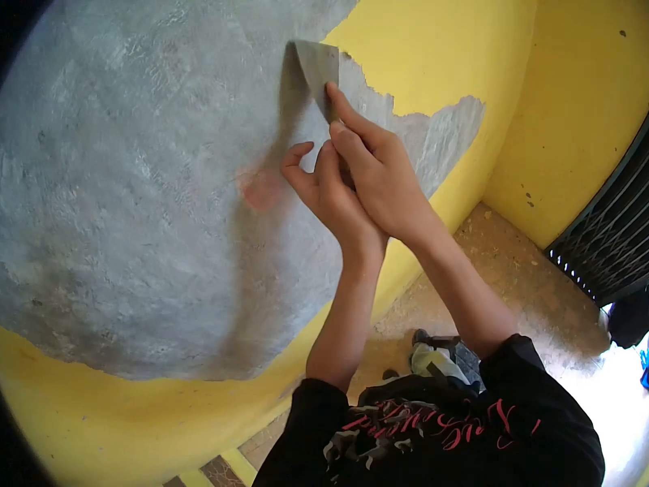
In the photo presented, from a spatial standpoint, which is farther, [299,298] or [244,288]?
[299,298]

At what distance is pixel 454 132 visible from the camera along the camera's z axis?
553 mm

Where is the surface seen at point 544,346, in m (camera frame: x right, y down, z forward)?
(1.427, 0.706, 1.059)

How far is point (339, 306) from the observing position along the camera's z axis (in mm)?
270

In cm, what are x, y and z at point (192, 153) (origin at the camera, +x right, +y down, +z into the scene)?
(-11.8, -7.8, 18.7)

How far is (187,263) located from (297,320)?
375 millimetres

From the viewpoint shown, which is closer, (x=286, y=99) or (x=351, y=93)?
(x=286, y=99)

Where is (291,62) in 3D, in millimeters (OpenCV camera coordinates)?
(-37, -171, 190)

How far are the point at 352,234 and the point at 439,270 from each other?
0.09 metres

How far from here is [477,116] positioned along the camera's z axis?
1.970 feet

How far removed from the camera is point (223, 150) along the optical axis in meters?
0.21

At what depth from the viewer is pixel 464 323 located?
24.8 centimetres

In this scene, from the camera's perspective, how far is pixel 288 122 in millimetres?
239

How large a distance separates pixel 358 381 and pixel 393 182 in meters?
1.46

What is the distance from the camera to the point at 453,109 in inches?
18.61

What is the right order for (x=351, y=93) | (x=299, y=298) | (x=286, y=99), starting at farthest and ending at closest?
1. (x=299, y=298)
2. (x=351, y=93)
3. (x=286, y=99)

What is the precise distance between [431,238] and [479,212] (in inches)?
71.76

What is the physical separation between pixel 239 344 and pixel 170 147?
16.14 inches

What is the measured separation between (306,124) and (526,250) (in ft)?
6.21

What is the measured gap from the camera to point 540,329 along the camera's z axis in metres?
1.12

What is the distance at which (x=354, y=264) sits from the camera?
0.23 metres

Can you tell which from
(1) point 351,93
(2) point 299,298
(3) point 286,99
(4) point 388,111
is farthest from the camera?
(2) point 299,298
